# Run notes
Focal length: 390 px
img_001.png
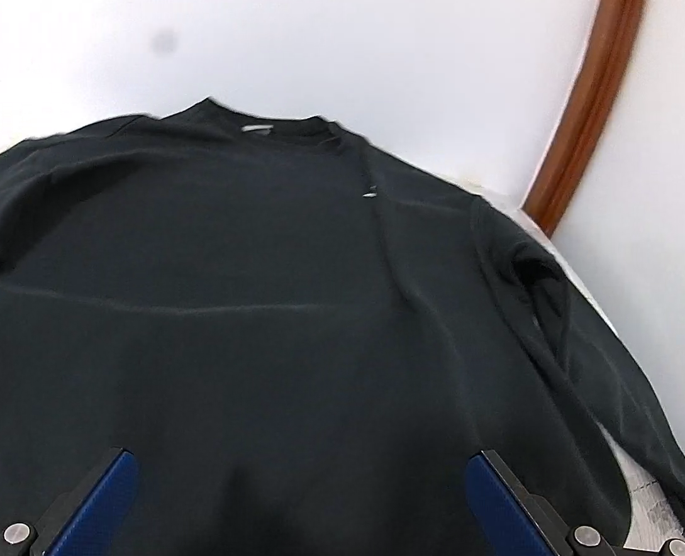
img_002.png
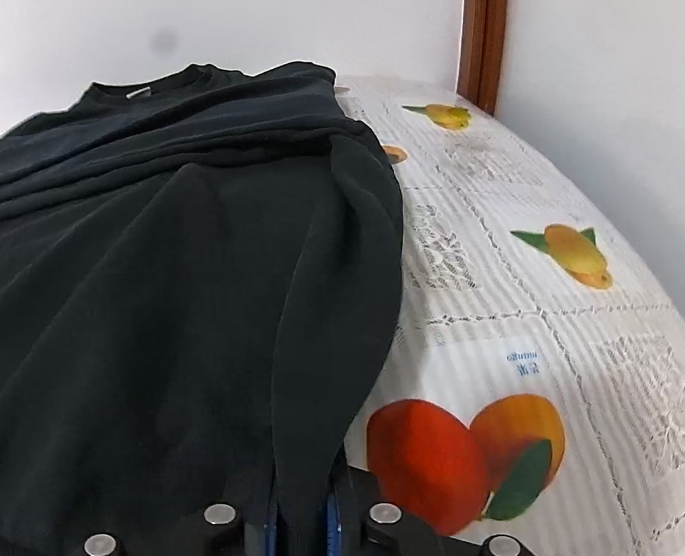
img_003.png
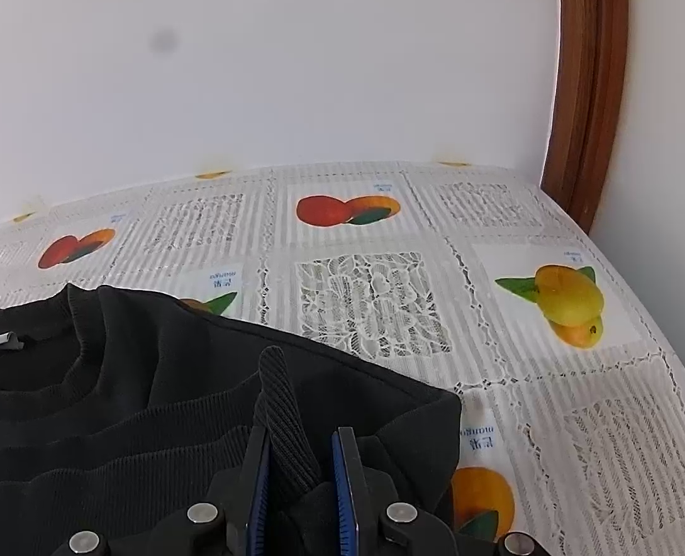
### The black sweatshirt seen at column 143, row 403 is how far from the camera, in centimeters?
15.1 centimetres

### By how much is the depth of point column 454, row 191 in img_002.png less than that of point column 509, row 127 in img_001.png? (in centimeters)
38.1 centimetres

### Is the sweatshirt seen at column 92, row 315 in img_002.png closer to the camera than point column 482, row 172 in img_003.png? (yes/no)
yes

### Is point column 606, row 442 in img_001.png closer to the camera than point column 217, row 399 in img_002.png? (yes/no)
no

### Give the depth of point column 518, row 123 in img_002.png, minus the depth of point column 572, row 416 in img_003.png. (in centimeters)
31.6 centimetres

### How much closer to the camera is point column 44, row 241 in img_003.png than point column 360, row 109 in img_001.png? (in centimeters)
28.8 centimetres

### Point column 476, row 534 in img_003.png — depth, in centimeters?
12.0 centimetres

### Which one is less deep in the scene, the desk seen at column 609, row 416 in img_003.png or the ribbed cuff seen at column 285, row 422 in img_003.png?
the ribbed cuff

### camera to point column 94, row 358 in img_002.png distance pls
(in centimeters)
11.6 centimetres

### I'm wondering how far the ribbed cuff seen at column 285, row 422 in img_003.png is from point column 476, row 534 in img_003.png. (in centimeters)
8.9 centimetres

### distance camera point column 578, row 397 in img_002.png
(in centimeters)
13.9 centimetres

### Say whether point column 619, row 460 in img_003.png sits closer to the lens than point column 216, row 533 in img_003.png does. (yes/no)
no

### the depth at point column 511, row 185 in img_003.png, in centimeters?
35.8 centimetres

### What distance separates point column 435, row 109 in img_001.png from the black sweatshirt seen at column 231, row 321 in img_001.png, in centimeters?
55.7 centimetres

